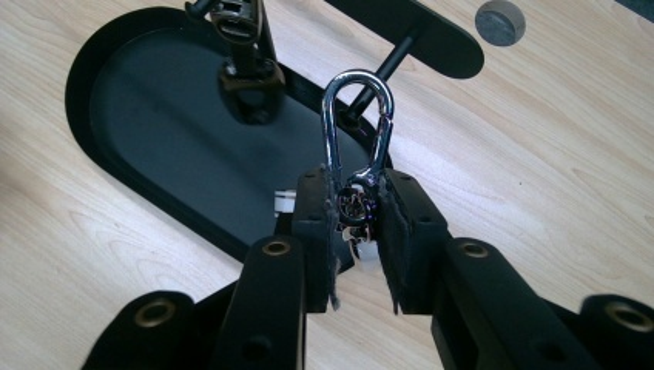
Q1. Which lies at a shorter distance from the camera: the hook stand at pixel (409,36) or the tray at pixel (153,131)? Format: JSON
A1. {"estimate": "hook stand"}

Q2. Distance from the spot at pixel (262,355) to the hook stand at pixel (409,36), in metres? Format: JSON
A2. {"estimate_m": 0.106}

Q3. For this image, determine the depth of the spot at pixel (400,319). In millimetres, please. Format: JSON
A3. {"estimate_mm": 286}

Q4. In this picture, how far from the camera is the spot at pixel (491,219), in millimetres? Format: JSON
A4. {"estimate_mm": 299}

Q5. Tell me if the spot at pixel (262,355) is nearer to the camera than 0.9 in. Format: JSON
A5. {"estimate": false}

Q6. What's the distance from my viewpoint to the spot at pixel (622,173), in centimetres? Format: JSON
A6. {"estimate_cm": 30.6}

